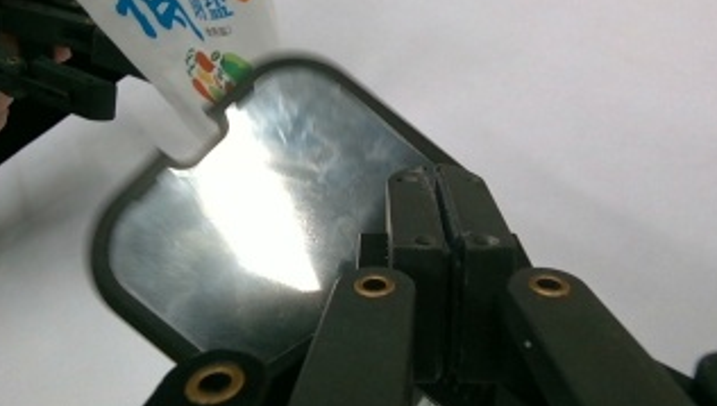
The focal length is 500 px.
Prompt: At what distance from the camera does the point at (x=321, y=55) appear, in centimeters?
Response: 37.6 cm.

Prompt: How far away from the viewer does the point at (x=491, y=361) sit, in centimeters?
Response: 8.1 cm.

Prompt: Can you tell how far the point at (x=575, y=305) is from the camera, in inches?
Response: 2.6 in.

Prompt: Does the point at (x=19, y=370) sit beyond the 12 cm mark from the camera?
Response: Yes.

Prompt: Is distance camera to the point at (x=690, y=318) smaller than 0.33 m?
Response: Yes.

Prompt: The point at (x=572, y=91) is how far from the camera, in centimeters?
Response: 25.7 cm.

